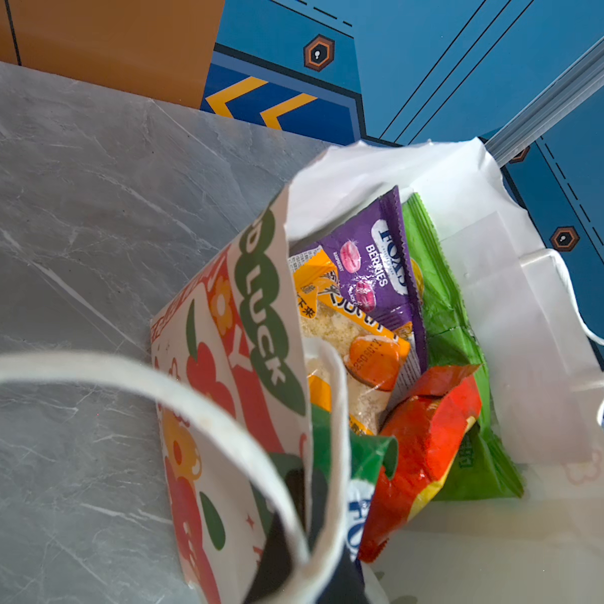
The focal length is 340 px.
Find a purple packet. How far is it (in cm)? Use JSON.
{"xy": [366, 248], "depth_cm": 19.4}
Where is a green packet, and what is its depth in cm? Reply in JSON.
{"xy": [483, 474], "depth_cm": 19.1}
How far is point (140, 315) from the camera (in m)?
0.33
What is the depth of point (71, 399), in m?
0.28
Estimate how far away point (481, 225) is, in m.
0.20
